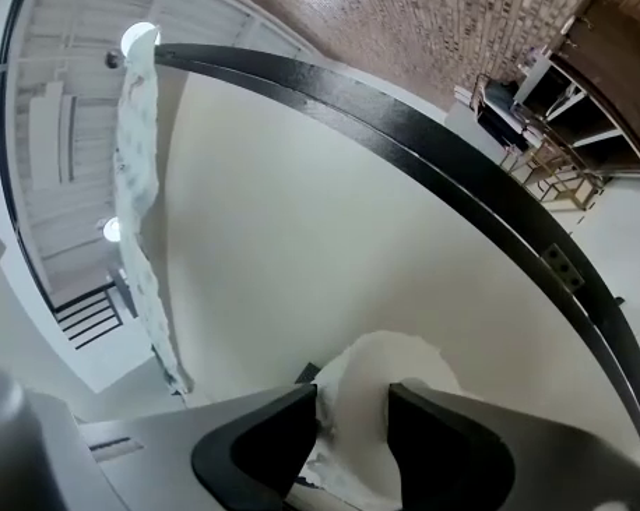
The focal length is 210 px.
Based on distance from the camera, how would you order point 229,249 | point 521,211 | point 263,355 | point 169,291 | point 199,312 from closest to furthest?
point 521,211 → point 229,249 → point 263,355 → point 199,312 → point 169,291

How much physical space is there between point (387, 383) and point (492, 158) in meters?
0.152

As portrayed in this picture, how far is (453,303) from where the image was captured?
0.131 meters

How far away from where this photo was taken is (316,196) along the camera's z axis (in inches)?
6.67

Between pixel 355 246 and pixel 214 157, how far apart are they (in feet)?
0.636

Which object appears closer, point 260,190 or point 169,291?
point 260,190

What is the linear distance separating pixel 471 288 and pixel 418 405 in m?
0.096

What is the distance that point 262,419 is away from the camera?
0.060 meters

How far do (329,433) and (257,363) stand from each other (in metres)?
0.262

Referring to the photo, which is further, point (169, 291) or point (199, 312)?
point (169, 291)

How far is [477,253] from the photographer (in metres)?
0.115

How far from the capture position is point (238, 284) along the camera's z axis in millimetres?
264

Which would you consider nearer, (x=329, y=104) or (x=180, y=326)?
(x=329, y=104)

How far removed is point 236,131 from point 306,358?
26.0 centimetres

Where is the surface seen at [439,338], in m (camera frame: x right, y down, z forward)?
(0.095, 0.066, 0.143)

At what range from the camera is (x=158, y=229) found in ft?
1.190

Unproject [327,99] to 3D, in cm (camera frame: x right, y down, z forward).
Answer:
(0.3, -11.9, 14.4)

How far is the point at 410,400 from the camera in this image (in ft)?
0.235

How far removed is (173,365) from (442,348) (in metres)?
0.914

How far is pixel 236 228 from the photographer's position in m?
0.235

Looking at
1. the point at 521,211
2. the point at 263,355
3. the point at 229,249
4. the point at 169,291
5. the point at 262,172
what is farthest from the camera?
the point at 169,291

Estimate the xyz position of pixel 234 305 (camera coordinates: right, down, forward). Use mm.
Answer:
(-123, 68, 286)

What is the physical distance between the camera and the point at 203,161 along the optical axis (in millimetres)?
239
